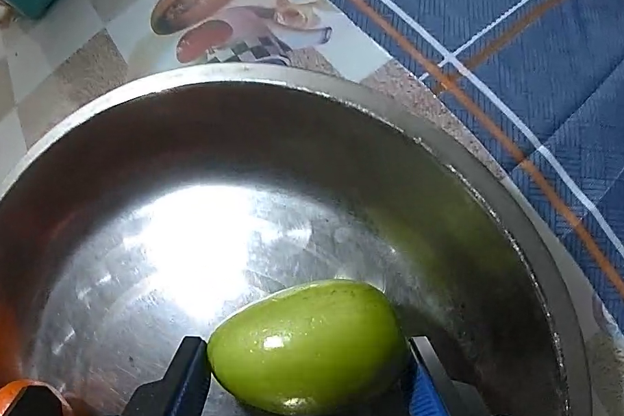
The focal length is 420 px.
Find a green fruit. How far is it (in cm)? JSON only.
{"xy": [320, 347], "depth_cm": 9.8}
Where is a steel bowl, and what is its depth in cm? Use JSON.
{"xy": [194, 192], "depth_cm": 15.2}
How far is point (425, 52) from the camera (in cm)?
14.8
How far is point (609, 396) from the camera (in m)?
0.109
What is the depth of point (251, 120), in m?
0.131
